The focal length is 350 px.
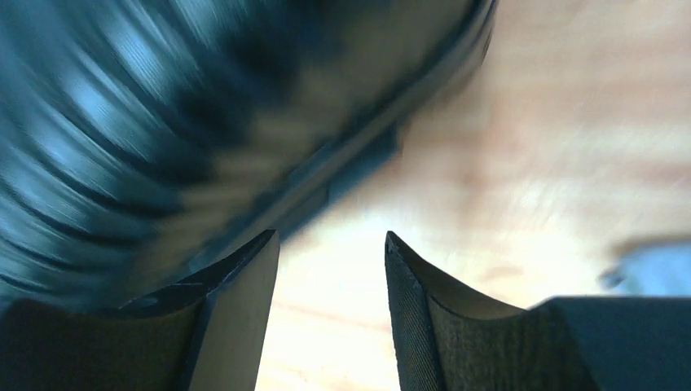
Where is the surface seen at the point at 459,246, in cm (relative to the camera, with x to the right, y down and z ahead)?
(8.8, 4.0, 26.3)

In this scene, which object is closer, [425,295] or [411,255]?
[425,295]

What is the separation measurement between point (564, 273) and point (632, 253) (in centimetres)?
4.0

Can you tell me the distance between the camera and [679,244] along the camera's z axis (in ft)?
0.684

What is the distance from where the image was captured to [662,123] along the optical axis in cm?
20.8

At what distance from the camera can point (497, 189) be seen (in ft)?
0.817

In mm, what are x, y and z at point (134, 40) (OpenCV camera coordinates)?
(-57, -42, 96)

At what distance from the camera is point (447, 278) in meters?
0.096

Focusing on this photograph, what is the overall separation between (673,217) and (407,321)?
0.219 meters

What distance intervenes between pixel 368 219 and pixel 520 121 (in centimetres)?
13.4

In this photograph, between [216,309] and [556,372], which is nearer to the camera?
[556,372]

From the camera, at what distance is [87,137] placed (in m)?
0.111

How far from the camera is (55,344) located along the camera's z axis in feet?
0.129

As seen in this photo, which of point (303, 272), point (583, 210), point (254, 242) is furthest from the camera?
point (303, 272)

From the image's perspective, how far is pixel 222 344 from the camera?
0.266 feet

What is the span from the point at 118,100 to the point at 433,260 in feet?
0.758

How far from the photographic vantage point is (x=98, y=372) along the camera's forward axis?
0.046 m

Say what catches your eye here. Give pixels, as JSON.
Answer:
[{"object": "ribbed shell", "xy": [163, 122]}]
